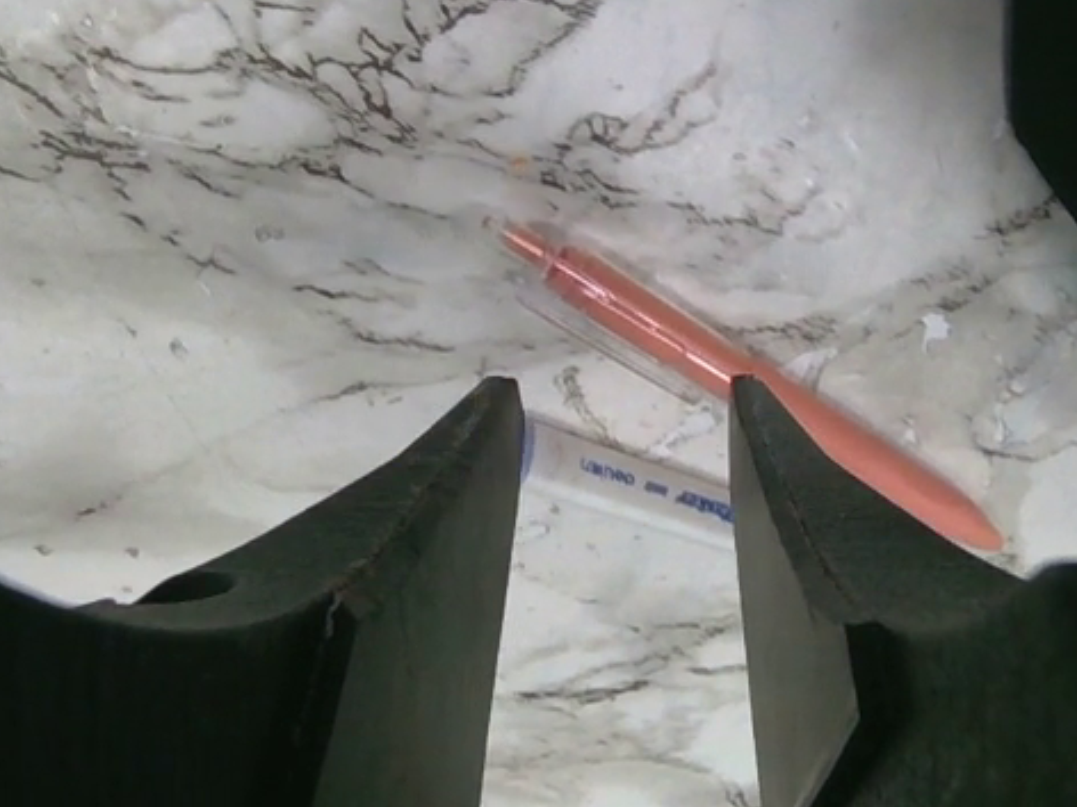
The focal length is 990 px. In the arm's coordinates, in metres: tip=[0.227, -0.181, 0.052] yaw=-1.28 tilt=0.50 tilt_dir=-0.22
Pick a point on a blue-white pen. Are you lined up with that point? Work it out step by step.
Blue-white pen: at (585, 473)
Going straight down, the gripper lands at: (576, 290)
Gap right in the picture ~ -0.001 m
Gap up in the picture ~ -0.035 m
Picture right, in the arm's axes = (cos(yaw), sin(yaw)) = (cos(-1.28), sin(-1.28)) = (0.287, -0.958)
Picture up, in the arm's axes = (-sin(yaw), cos(yaw)) = (0.958, 0.287)
Move = gap right * picture right + gap up * picture up = -0.001 * (0.287, -0.958) + (-0.035) * (0.958, 0.287) = (-0.034, -0.009) m
Target = tip + move = (0.227, -0.181) + (-0.034, -0.009) = (0.193, -0.190) m
Length of the move = sqrt((-0.034)**2 + (-0.009)**2) = 0.035 m
Lined up (within 0.02 m)? 0.035 >= 0.02, so no
